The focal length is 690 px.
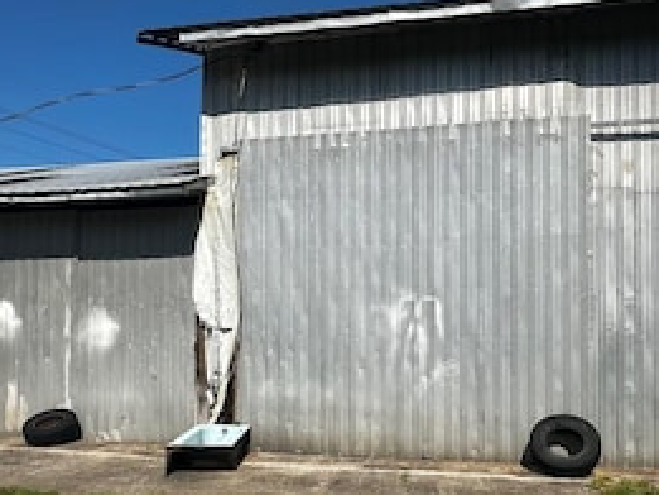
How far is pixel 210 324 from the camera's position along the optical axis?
9.72 metres

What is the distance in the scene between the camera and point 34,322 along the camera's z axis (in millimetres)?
10707

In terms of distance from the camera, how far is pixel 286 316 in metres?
9.48

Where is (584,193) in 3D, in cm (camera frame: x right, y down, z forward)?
(315, -63, 854)

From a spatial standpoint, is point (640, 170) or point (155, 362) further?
point (155, 362)

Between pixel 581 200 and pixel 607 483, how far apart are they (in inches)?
133

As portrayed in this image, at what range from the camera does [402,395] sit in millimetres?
8875

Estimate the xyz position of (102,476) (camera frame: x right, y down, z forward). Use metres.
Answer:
(-2.64, 2.68, 7.81)

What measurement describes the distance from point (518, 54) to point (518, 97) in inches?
21.8

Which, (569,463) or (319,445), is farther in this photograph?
(319,445)

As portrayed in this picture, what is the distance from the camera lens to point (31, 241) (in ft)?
35.8

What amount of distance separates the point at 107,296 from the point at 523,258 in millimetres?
6111

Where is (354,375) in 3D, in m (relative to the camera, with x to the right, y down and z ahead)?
(0.34, 1.74, 9.10)

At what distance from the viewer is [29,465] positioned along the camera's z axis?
8.36 m

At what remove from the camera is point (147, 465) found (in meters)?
8.34

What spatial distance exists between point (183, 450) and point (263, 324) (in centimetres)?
220

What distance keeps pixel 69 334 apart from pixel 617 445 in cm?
791

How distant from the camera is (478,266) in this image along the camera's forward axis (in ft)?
28.9

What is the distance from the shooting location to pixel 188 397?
985cm

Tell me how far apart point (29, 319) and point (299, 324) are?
4461 millimetres

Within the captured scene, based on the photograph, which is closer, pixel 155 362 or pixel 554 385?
pixel 554 385
